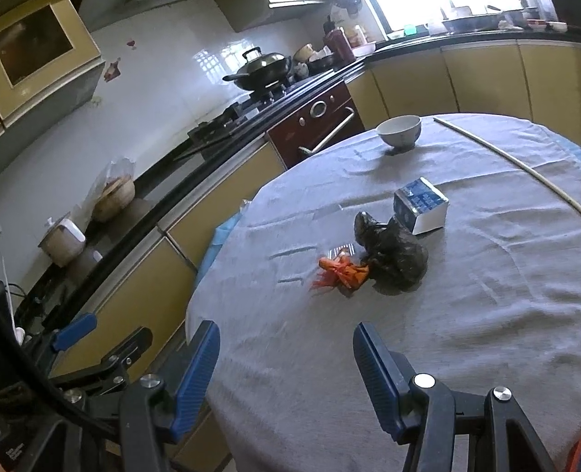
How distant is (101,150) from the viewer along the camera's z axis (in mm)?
912

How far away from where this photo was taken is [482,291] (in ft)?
0.866

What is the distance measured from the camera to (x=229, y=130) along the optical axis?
2.756 feet

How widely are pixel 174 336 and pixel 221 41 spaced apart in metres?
1.509

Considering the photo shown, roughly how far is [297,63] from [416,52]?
0.816m

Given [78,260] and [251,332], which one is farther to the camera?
[78,260]

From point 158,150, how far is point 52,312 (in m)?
0.889

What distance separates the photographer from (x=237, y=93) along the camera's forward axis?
1394 mm

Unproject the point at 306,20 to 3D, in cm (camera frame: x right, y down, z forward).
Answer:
(13.4, -167.2, 170.5)

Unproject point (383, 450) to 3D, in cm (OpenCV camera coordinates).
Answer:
(8.7, 19.3, 19.0)

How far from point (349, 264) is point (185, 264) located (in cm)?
42.2

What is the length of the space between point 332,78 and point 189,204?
836mm

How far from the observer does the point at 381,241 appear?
0.343 m

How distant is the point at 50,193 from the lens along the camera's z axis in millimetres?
769

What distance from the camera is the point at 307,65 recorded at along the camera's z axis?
1.600 meters

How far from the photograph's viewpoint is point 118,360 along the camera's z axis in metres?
0.155

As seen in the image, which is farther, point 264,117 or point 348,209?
point 264,117

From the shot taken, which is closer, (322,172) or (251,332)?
(251,332)

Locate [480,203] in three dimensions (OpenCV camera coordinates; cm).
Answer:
(29.7, -5.5, 36.6)

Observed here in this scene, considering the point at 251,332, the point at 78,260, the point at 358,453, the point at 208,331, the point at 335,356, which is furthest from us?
the point at 78,260

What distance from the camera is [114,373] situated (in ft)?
0.476

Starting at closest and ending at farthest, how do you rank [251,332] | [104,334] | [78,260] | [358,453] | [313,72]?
[358,453]
[251,332]
[104,334]
[78,260]
[313,72]

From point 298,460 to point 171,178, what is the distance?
2.402 ft
